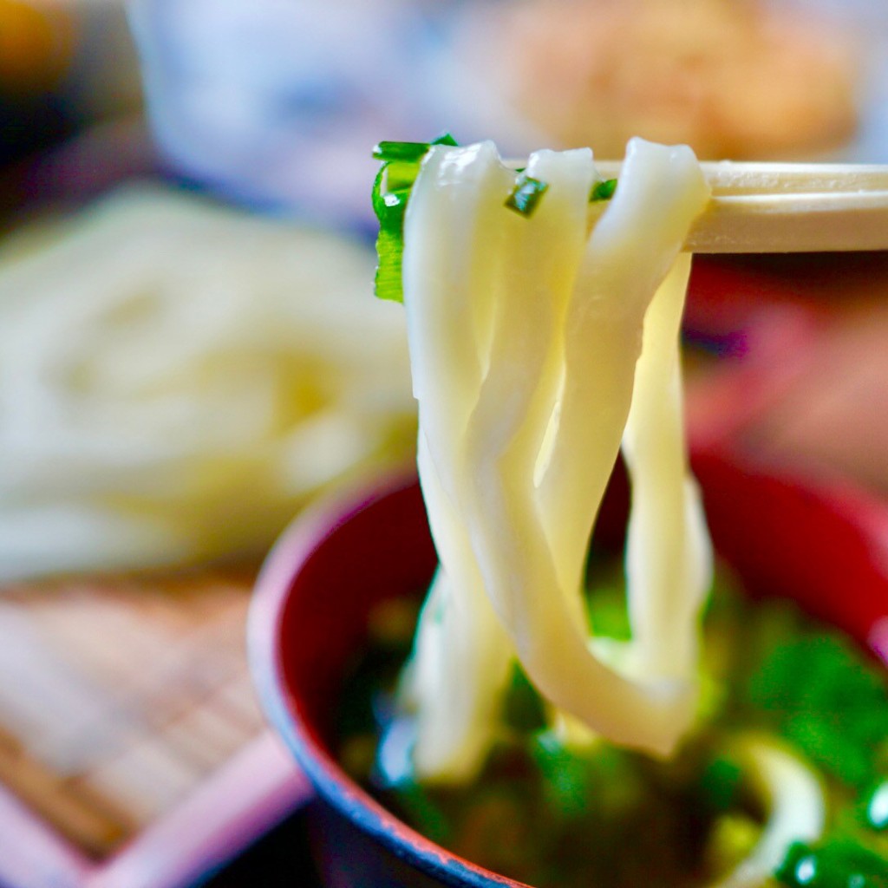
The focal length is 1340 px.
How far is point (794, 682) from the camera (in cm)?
18.2
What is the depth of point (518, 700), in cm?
18.0
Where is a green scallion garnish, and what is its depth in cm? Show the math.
Position in the image: (395, 207)
Endpoints: (381, 297), (406, 143)
Apparent span = √((406 − 381)² + (297 − 143)²) = 156 px
Real span ≈ 1.6 cm
Distance from the camera = focal length × real span / apparent span = 1340 × 1.6 / 156 = 13.7 cm
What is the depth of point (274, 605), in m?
0.170
